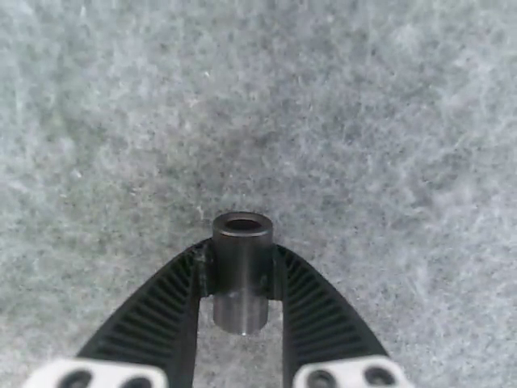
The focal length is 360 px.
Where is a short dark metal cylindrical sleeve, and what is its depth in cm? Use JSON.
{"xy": [243, 234], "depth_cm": 10.8}
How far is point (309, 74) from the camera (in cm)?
11.7
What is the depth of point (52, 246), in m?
0.131
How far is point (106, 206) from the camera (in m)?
0.127
